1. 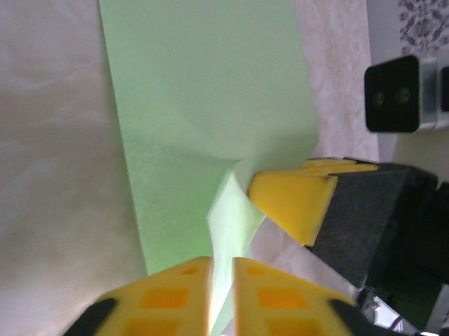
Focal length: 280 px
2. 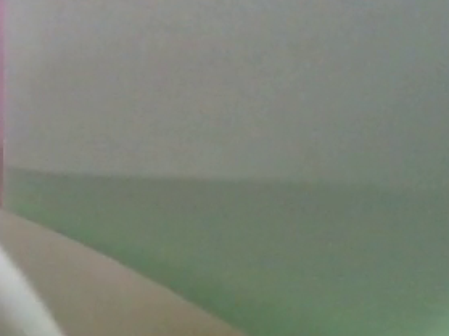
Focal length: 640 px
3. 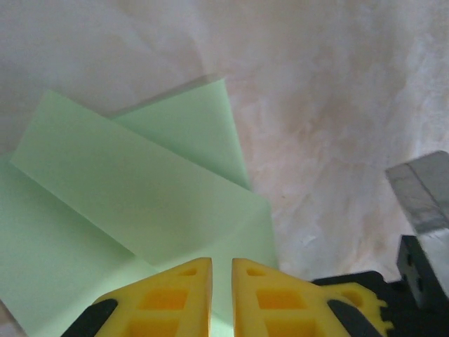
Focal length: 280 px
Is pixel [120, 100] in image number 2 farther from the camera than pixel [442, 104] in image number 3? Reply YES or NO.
NO

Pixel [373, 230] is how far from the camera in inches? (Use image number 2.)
2.7 inches

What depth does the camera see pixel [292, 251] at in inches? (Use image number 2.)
2.9 inches

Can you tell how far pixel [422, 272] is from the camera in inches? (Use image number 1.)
4.8 inches

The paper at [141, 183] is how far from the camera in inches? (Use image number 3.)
3.3 inches

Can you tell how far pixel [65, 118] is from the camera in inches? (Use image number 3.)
3.1 inches

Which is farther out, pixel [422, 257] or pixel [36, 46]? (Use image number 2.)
Pixel [36, 46]

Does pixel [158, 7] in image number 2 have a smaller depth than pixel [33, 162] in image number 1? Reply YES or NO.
YES

